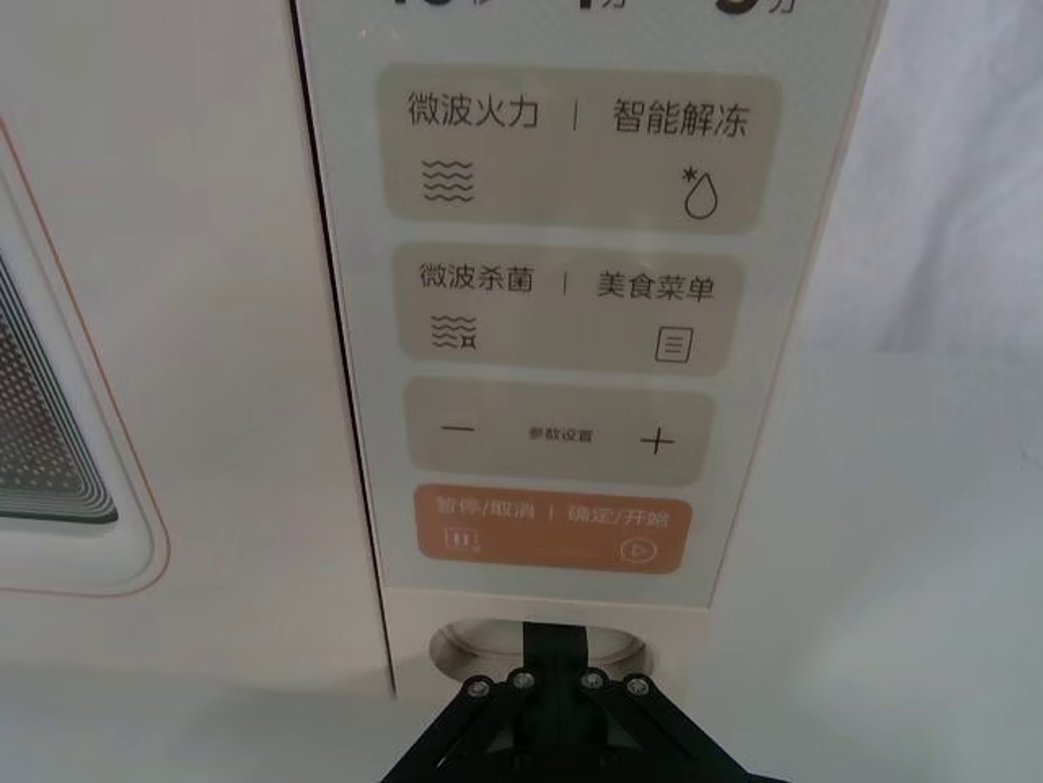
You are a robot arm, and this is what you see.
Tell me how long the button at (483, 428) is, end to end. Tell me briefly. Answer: Probably 5.8 cm.
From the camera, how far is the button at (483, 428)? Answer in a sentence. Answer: I'd estimate 12.6 cm.
